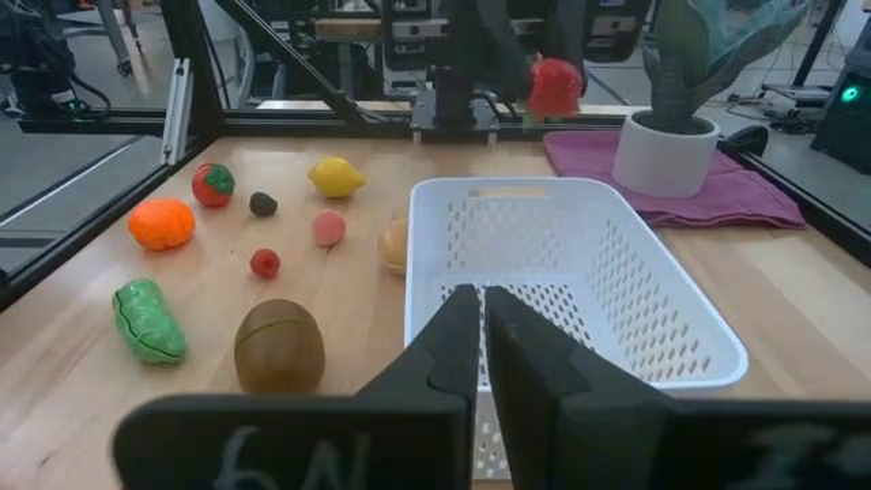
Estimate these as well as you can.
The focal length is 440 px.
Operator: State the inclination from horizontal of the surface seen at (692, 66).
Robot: 77 deg
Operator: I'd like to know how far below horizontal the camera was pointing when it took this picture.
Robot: 33 deg
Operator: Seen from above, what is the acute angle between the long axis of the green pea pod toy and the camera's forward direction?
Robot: 41 deg
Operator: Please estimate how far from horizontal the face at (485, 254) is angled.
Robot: 82 deg
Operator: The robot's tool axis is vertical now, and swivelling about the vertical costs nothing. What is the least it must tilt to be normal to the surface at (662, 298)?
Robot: 86 deg
